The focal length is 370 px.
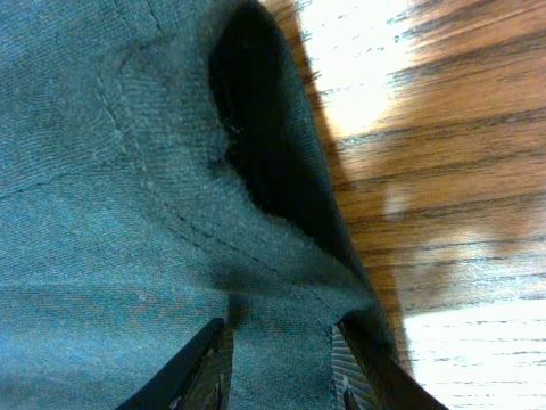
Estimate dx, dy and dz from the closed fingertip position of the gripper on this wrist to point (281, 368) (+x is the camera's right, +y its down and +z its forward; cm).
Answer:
(0.0, 1.2, 1.1)

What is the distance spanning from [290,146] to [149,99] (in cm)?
3.0

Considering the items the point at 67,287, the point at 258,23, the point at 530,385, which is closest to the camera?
the point at 258,23

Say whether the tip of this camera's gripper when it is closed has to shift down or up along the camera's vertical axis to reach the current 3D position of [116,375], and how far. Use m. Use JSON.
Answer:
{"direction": "down", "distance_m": 0.025}

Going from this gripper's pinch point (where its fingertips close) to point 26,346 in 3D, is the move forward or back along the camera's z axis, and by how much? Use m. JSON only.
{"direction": "forward", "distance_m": 0.040}

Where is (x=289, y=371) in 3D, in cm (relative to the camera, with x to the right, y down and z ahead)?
(0.5, 4.8, 10.6)

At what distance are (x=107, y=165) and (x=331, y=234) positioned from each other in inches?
2.08

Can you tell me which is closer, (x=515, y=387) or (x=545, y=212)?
(x=545, y=212)

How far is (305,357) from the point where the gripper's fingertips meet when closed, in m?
0.012

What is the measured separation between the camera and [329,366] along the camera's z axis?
0.101 meters

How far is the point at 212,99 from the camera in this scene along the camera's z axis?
0.235 ft

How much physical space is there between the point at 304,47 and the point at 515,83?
0.119ft

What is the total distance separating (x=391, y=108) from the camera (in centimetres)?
6.7

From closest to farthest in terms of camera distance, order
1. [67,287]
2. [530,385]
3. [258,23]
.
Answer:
[258,23] → [530,385] → [67,287]

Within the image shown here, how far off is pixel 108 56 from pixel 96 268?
57 millimetres

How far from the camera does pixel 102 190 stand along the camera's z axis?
88 millimetres

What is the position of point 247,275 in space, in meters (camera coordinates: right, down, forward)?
(-0.006, 0.017, 0.091)

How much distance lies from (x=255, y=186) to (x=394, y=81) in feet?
0.112

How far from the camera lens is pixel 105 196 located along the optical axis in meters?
0.088

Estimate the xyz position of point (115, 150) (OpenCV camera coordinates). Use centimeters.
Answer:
(-3.5, -1.2, 8.2)

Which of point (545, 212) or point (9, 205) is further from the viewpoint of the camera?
point (9, 205)

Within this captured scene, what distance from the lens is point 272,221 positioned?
3.14 inches

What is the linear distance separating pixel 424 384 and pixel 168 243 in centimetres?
7.9

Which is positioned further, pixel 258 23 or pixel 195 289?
pixel 195 289

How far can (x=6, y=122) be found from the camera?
0.296 ft

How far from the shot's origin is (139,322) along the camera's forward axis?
111 mm

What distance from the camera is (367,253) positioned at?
0.084 m
